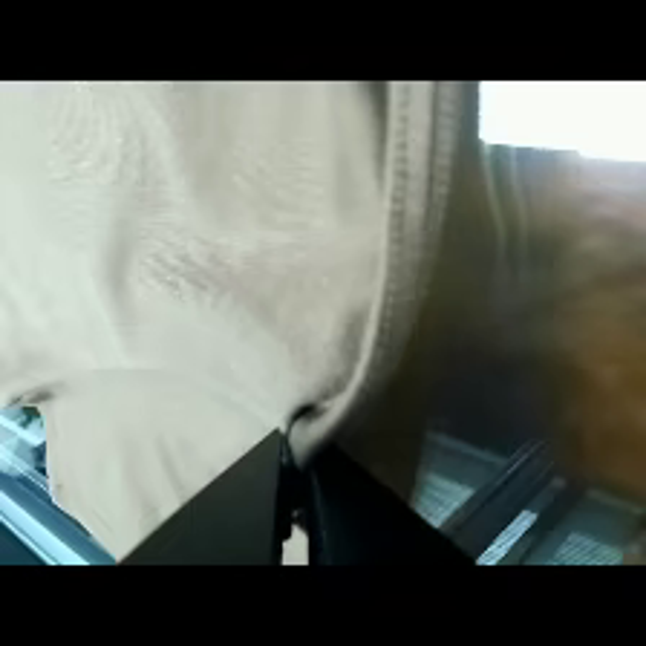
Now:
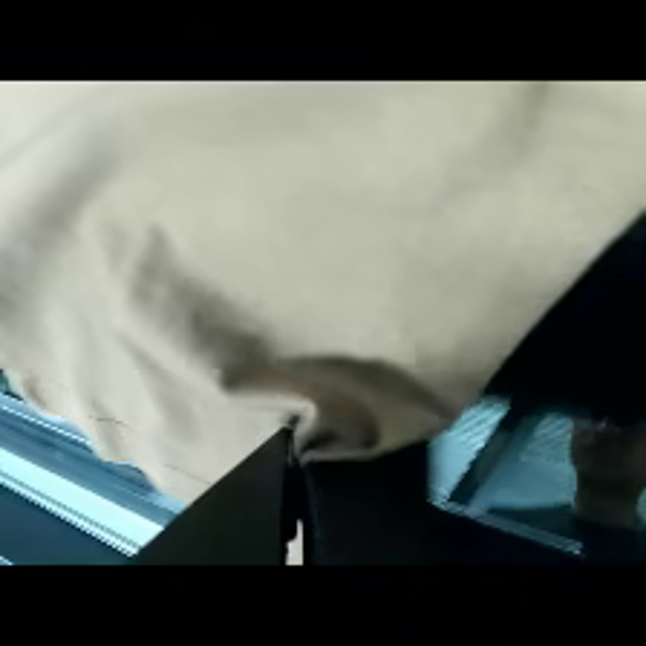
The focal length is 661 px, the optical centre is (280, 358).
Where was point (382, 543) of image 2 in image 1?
on the gripper
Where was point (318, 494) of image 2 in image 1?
on the gripper
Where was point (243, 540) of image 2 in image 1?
on the gripper
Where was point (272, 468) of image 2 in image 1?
on the gripper
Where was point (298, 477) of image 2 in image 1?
on the gripper
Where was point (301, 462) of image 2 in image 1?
on the gripper
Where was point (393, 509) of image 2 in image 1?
on the gripper
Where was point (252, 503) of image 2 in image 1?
on the gripper
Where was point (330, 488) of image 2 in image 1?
on the gripper
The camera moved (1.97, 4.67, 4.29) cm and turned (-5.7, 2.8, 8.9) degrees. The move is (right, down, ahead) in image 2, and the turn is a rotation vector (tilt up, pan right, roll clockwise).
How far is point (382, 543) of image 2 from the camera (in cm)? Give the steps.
In image 1: it moves with the camera, so can't triangulate
Estimated depth ≈ 10.3 cm
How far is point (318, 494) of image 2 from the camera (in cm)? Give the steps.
In image 1: it moves with the camera, so can't triangulate
Estimated depth ≈ 12.3 cm
